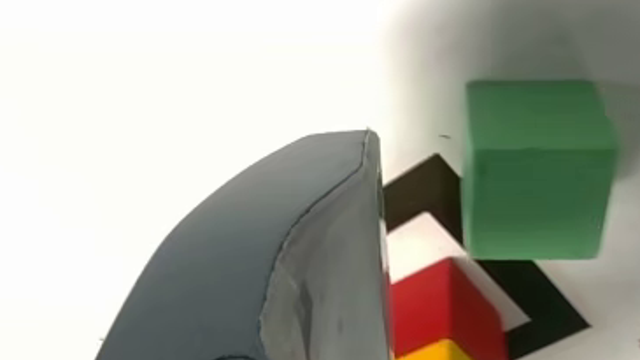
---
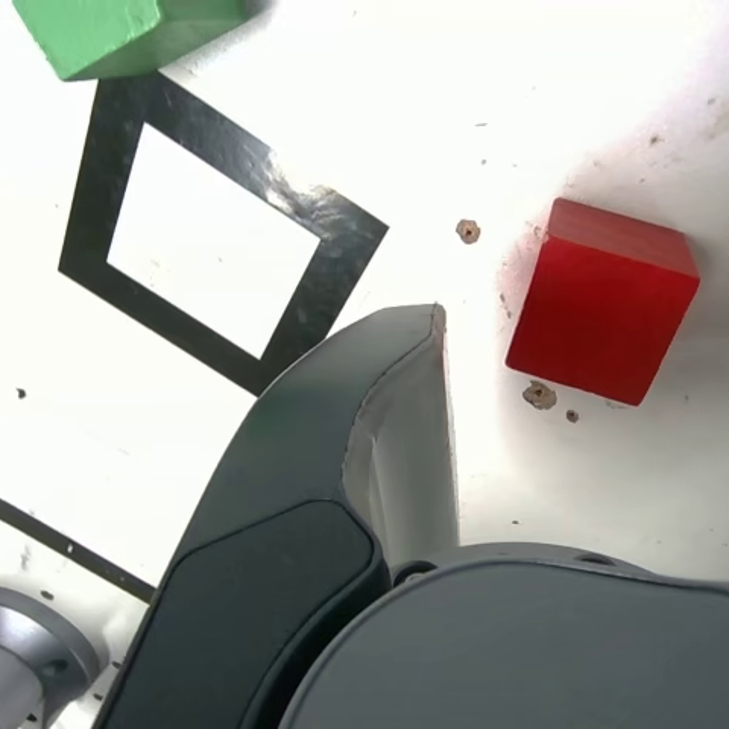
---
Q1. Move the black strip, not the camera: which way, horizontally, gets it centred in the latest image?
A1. right

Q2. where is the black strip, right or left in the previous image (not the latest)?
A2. right

